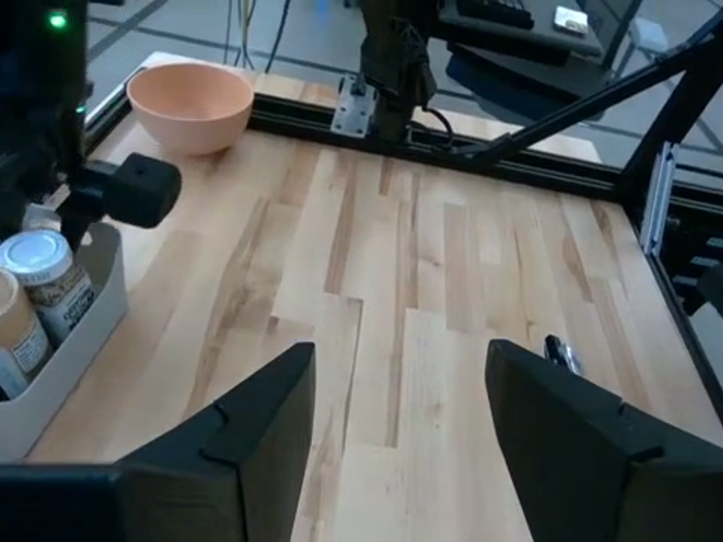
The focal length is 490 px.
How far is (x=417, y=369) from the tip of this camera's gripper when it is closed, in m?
0.357

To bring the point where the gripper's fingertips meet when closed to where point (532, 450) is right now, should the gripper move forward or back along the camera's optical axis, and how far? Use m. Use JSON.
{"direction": "back", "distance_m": 0.026}

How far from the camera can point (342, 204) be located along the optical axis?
0.612m

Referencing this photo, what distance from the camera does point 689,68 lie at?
58.6cm

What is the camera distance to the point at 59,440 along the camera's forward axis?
0.357 metres

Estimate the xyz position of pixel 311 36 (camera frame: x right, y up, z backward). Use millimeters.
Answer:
(-327, 1524, -3173)

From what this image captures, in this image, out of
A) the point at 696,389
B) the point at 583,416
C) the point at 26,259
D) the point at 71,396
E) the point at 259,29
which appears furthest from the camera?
the point at 259,29

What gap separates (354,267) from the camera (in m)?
0.537

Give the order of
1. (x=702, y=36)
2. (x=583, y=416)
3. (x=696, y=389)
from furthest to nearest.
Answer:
1. (x=702, y=36)
2. (x=696, y=389)
3. (x=583, y=416)

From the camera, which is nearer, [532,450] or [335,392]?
[532,450]

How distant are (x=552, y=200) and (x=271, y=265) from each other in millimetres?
420

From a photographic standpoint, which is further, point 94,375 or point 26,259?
point 94,375

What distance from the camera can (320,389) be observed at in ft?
1.396

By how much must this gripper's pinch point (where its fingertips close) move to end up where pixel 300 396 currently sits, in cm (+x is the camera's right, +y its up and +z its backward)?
(-2.1, -0.2, 2.3)

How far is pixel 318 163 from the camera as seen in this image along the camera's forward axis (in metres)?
0.668

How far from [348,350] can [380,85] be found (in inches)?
14.55

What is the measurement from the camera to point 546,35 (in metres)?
1.022

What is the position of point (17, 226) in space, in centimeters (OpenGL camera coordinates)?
(-24.6, 3.2, -34.5)

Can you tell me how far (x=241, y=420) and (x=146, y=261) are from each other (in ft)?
1.550

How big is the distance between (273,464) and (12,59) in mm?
323

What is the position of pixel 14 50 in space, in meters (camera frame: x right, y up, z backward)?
(-0.201, 0.128, -0.279)

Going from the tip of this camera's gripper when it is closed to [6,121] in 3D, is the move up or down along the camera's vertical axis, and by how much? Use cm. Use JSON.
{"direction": "up", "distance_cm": 11.0}

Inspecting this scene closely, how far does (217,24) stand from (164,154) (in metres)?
2.951

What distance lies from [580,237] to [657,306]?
0.418 feet

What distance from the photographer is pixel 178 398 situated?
0.397 metres

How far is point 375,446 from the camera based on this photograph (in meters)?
0.397

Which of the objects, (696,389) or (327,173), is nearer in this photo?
(696,389)
